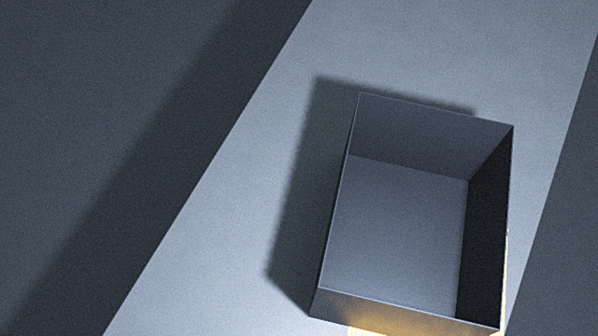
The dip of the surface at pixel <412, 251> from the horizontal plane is 0°.
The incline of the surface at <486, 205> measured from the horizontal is 90°.
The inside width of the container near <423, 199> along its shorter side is 243mm.
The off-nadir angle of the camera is 25°.
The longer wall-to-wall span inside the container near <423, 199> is 317mm.
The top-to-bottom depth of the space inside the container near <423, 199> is 214mm.
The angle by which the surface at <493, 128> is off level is 90°.
